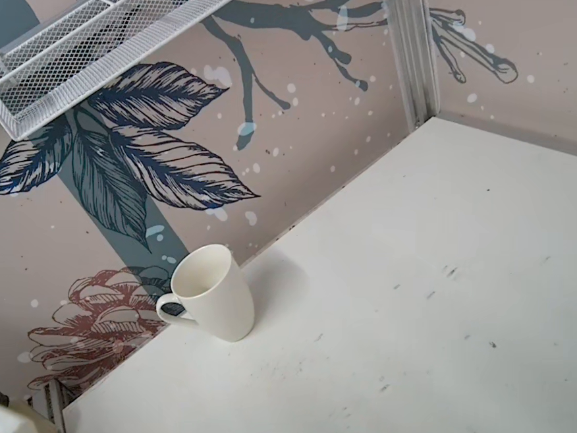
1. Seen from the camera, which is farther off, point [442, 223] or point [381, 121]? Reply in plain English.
Point [381, 121] is more distant.
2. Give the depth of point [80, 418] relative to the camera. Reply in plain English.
Approximately 55.3 cm.
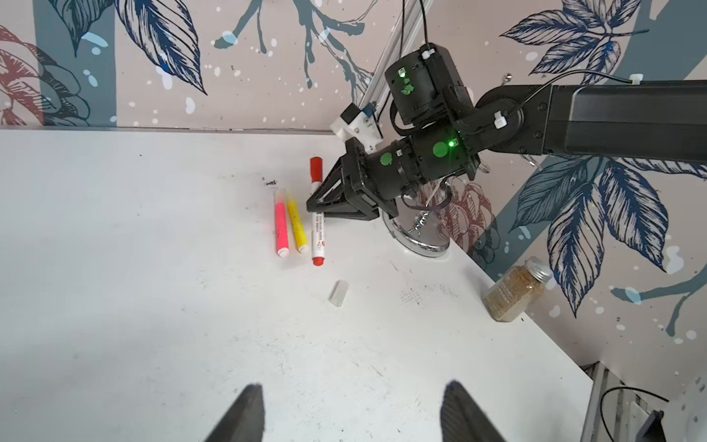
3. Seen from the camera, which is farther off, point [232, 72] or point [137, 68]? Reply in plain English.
Point [232, 72] is more distant.
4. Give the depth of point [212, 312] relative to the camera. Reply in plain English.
Approximately 36.2 cm.
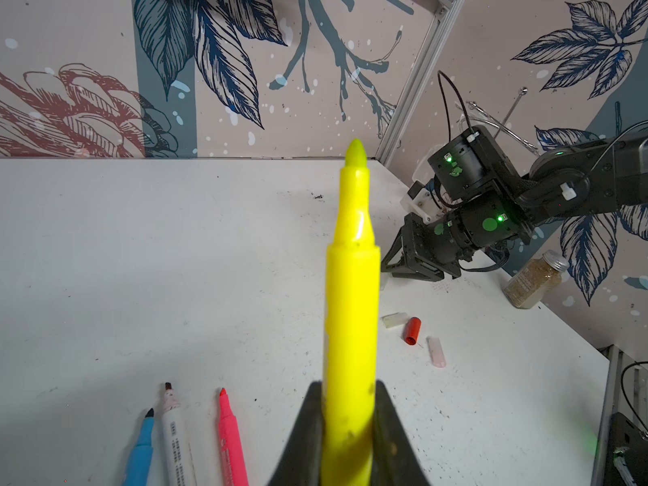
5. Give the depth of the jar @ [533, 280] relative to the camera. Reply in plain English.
Approximately 49.0 cm.
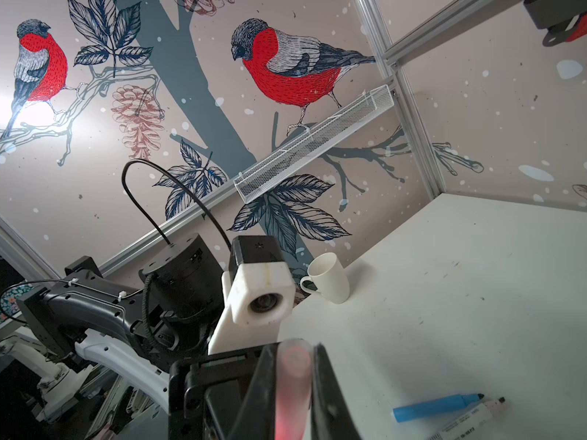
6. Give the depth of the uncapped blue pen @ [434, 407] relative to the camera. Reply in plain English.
Approximately 34.1 cm.
